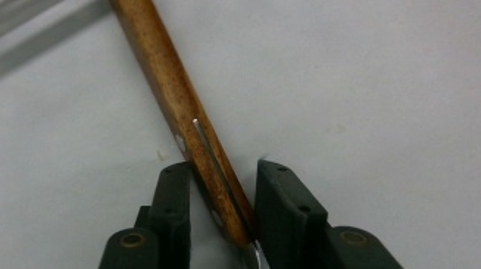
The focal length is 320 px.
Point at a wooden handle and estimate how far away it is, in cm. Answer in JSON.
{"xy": [224, 191], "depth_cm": 9.5}
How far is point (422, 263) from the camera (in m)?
0.11
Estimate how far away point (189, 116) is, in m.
0.10
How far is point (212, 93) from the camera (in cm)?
11.2
